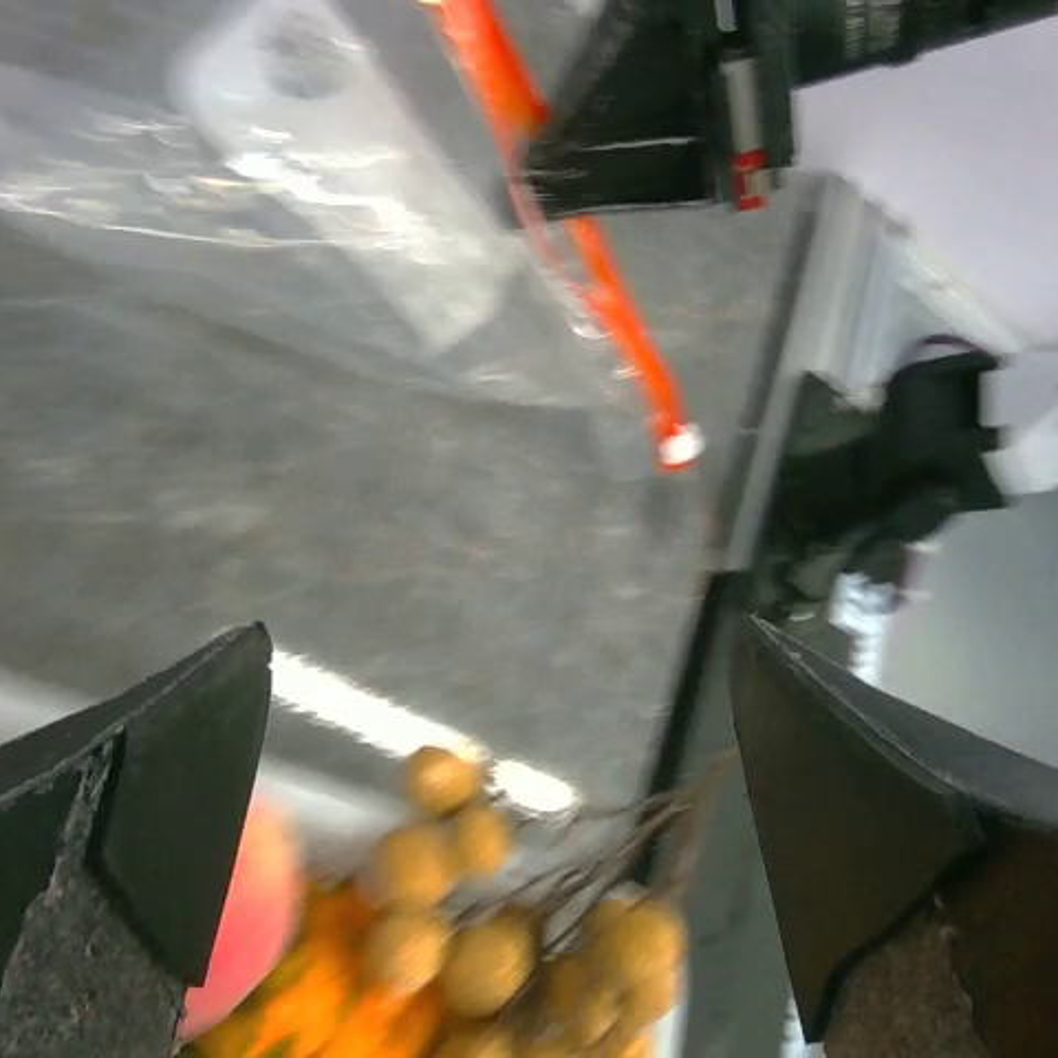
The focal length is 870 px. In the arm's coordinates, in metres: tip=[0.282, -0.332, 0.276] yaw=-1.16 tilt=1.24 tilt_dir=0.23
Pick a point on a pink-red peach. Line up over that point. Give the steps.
Pink-red peach: pixel (265, 887)
Going straight down, the gripper lands at: (216, 742)
Offset right in the image ≈ -0.008 m (measured in the arm's xy plane; from this camera angle, the point appears right of the landing spot)
Offset up in the image ≈ -0.048 m
Image right, in the arm's axes = (cos(yaw), sin(yaw)) = (cos(-1.16), sin(-1.16)) = (0.399, -0.917)
Image up, in the arm's axes = (-sin(yaw), cos(yaw)) = (0.917, 0.399)
Move = offset right × image right + offset up × image up = -0.008 × (0.399, -0.917) + (-0.048) × (0.917, 0.399) = (-0.047, -0.012) m
Target = tip + move = (0.282, -0.332) + (-0.047, -0.012) = (0.235, -0.344) m
Length of the move = √((-0.047)² + (-0.012)²) = 0.049 m
Lined up before moving (within 0.02 m)? 0.049 ≥ 0.02, so no
